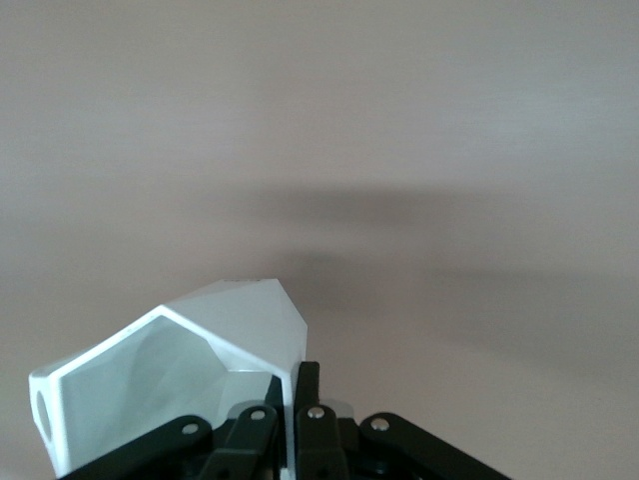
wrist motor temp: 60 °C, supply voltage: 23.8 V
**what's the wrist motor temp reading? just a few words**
60 °C

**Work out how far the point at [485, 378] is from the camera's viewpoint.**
30.7 cm

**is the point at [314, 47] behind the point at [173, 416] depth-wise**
Yes

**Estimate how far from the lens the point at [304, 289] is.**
34.9 cm

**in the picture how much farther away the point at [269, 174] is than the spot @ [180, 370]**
16.0 cm

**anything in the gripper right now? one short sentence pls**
The gripper is holding a white, hollow, faceted object by its wall.

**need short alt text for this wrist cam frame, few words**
Gripper holding a white faceted object

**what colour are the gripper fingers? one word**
Black

